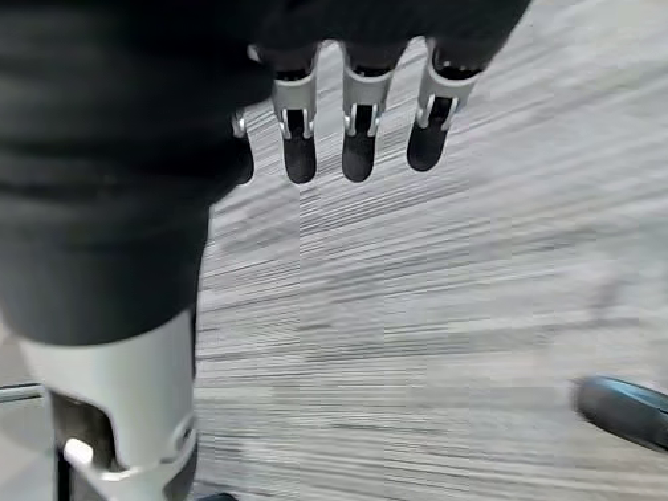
camera range to the spot at pixel [133, 456]: 3 in
the spot at pixel [203, 467] z-depth: 32 in
distance camera to the spot at pixel [65, 312]: 2 in
measured depth of the spot at pixel [383, 354]: 25 in
spatial distance the spot at pixel [203, 467] to the spot at pixel [133, 456]: 34 in
the spot at pixel [383, 354] / the spot at pixel [249, 92] distance: 24 in
distance camera to the spot at pixel [402, 301]: 25 in
